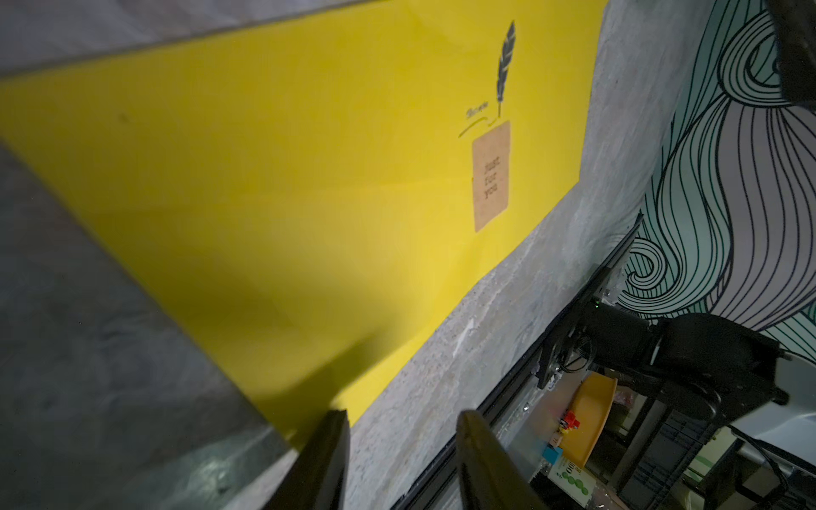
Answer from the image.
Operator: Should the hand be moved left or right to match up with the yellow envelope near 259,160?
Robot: left
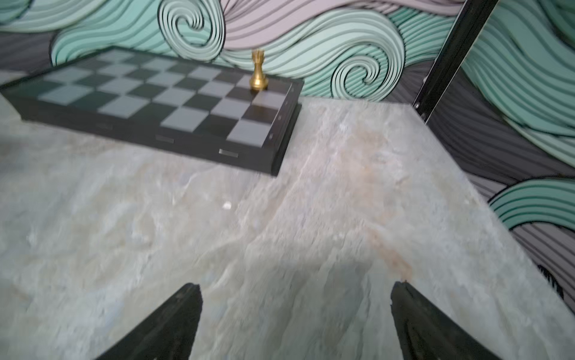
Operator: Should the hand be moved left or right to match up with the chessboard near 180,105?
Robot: left
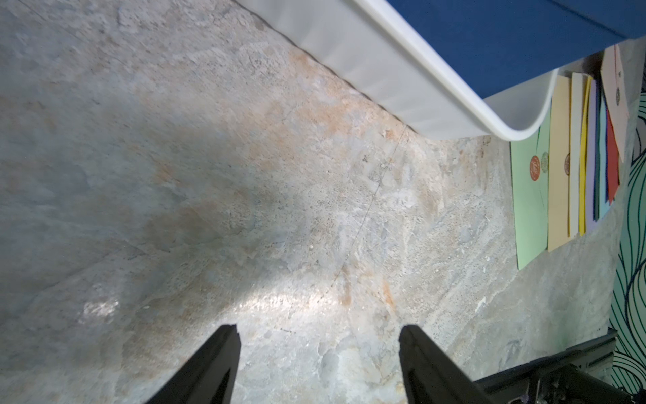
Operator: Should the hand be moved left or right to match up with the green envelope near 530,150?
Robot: right
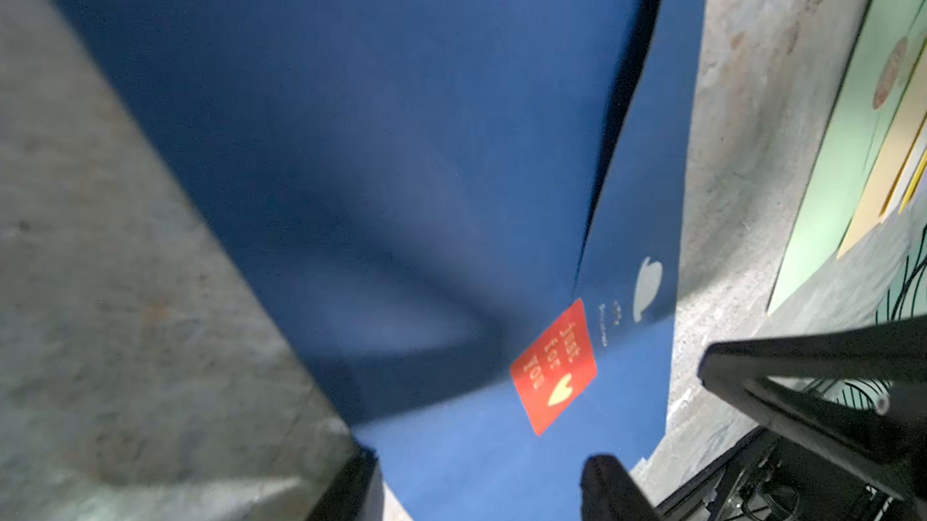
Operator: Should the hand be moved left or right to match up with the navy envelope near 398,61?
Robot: left
